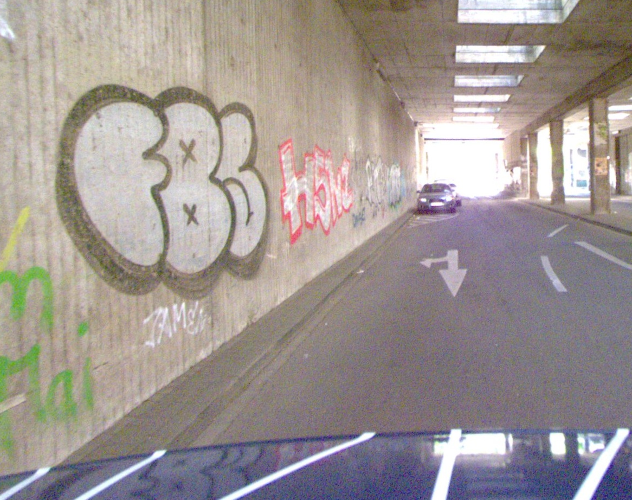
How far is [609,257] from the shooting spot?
874 cm

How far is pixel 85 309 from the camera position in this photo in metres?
3.39

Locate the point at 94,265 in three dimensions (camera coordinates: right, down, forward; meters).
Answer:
(-1.23, 0.06, 3.47)

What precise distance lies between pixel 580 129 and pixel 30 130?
36.8m

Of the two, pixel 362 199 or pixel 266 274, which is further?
pixel 362 199

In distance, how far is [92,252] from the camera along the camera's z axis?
11.3 feet

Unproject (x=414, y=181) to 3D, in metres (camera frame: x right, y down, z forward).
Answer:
(5.50, -3.69, 26.84)

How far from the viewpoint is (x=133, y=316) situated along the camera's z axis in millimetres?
3835

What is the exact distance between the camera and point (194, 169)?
4505mm

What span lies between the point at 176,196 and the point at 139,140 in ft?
1.99

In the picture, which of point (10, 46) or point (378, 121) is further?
point (378, 121)

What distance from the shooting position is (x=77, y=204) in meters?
3.33

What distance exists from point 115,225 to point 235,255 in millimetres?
1724

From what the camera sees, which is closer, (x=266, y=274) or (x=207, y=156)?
(x=207, y=156)

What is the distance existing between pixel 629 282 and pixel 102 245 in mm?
6707

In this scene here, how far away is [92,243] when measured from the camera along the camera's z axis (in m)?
3.45

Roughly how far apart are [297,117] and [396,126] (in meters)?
12.5

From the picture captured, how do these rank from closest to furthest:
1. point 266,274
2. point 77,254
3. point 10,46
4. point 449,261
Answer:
point 10,46
point 77,254
point 266,274
point 449,261

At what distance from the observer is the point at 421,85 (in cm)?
1648

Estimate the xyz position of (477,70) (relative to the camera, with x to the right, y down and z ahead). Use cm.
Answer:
(474, -528, 1352)

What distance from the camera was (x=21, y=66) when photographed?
291 centimetres

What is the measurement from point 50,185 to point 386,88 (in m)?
14.1

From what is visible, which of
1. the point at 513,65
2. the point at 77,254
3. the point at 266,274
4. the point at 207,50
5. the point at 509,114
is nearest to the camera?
the point at 77,254
